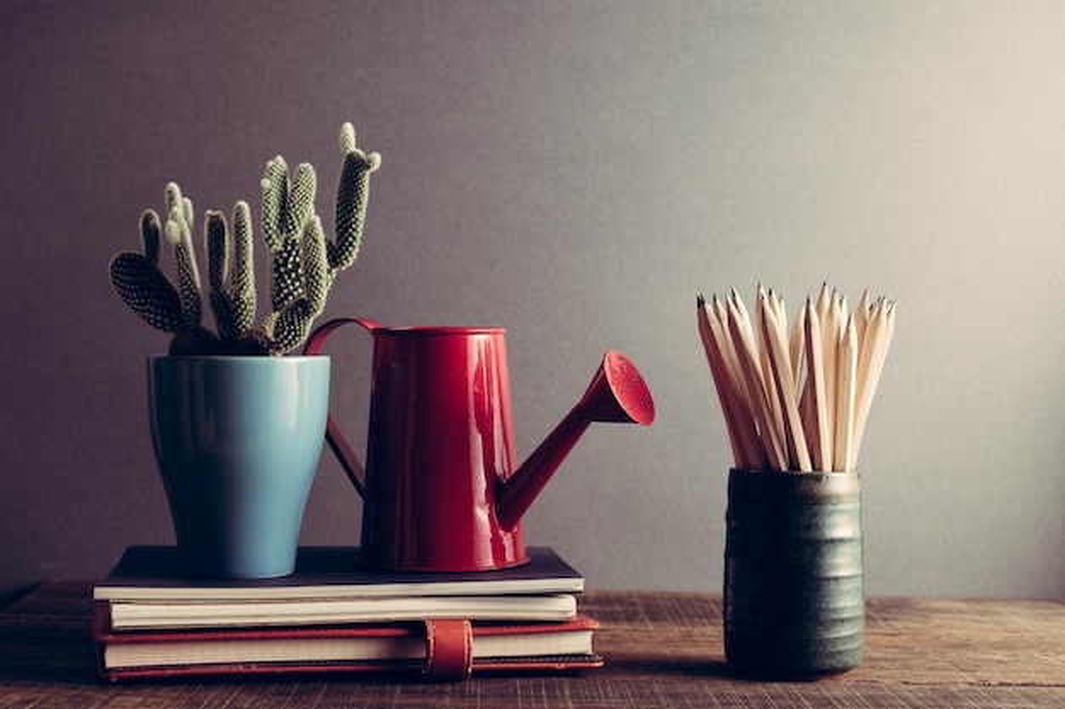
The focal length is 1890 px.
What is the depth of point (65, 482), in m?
1.19
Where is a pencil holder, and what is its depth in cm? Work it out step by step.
Location: (793, 573)
Edge pixels: (793, 473), (795, 677)
Apparent size = sqrt((795 - 793)^2 + (677 - 473)^2) = 204 px
Real size: about 9.8 cm
Distance from the camera = focal length * real size / apparent size = 1890 * 9.8 / 204 = 90.8 cm
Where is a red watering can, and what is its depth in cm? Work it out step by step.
Location: (458, 444)
Edge pixels: (363, 499), (621, 356)
Apparent size = sqrt((621 - 363)^2 + (499 - 356)^2) = 295 px
Real size: about 14.8 cm
Distance from the camera = focal length * real size / apparent size = 1890 * 14.8 / 295 = 94.8 cm
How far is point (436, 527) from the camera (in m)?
0.94
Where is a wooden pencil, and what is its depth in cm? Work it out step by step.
Location: (846, 398)
Edge pixels: (841, 470), (849, 318)
Apparent size = sqrt((849 - 841)^2 + (470 - 318)^2) = 152 px
Real size: about 7.3 cm
Distance from the camera = focal length * real size / apparent size = 1890 * 7.3 / 152 = 90.8 cm
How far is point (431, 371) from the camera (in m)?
0.95
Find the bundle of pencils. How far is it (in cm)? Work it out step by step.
Location: (795, 376)
Edge pixels: (771, 291), (815, 470)
Apparent size = sqrt((815 - 771)^2 + (470 - 291)^2) = 184 px
Real size: about 8.9 cm
Distance from the camera = focal length * real size / apparent size = 1890 * 8.9 / 184 = 91.4 cm
